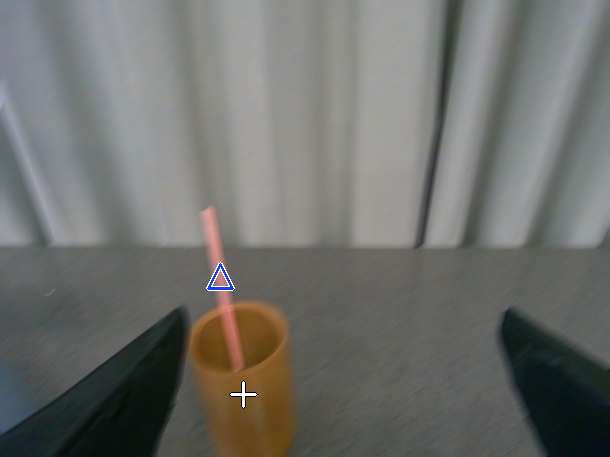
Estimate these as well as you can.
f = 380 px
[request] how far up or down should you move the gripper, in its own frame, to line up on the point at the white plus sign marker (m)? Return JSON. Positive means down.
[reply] {"down_m": 0.171}
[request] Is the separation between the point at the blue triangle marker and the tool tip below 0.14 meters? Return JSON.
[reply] {"value": false}
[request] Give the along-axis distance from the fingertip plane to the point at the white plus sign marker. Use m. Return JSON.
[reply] {"value_m": 0.104}
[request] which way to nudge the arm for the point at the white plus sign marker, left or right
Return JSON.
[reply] {"value": "left"}
